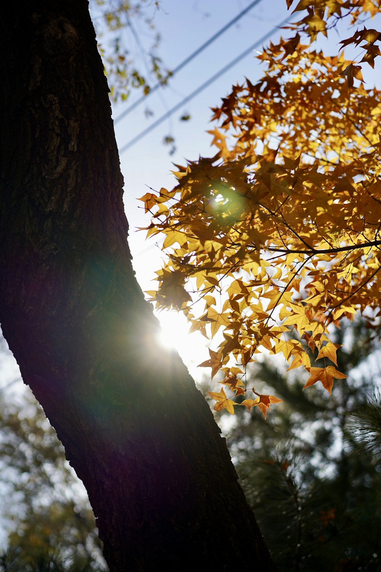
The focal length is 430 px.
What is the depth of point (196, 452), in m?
0.662
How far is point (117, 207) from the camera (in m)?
0.770
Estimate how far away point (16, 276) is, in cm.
70.9
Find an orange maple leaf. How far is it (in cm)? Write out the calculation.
Pixel: (324, 377)
Edge pixels: (308, 377), (347, 376)
Size in the image = √((347 − 308)² + (377 − 376)²) = 39 px
Actual size ≈ 7.5 cm
Distance = focal length × actual size ÷ size in the image = 430 × 7.5 ÷ 39 = 82.7 cm
